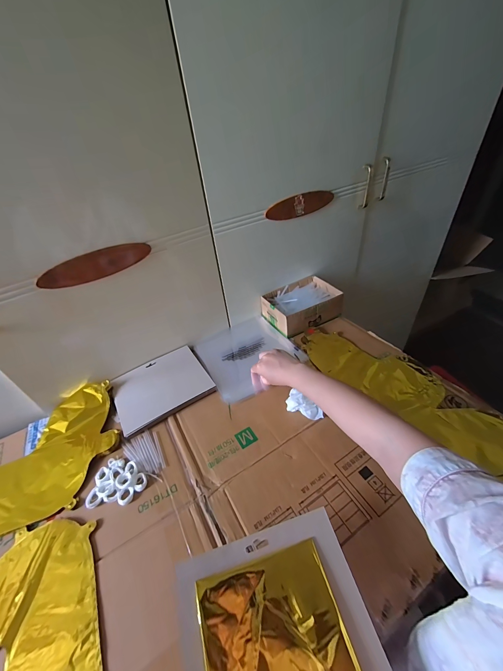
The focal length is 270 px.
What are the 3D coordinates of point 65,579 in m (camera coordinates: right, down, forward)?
(-0.254, 0.334, 0.371)

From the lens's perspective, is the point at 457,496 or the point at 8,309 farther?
the point at 8,309

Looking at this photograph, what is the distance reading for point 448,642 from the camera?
0.249m

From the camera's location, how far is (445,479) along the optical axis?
262 mm

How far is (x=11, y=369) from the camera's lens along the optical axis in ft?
1.651

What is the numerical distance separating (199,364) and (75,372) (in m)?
0.265

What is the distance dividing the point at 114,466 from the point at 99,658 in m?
0.228

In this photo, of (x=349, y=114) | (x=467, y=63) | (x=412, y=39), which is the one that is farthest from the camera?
(x=412, y=39)

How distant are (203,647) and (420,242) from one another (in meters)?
1.314

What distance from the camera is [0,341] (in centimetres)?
47.5

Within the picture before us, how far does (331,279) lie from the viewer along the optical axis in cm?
91.6

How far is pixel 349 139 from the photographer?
744 mm

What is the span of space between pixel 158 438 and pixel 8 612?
0.272 m

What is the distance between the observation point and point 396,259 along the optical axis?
116.0cm

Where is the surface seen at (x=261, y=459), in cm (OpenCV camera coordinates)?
(1.8, 21.6, 47.3)

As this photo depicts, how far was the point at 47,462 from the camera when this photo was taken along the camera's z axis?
0.499 metres

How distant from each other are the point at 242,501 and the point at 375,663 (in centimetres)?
21.8

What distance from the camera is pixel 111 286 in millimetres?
612

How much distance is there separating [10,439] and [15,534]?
212 millimetres

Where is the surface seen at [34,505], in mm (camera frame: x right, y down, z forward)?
(-357, 280, 447)

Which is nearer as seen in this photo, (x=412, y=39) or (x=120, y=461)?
(x=120, y=461)

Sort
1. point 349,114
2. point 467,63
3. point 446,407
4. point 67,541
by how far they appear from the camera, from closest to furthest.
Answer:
point 67,541
point 446,407
point 349,114
point 467,63
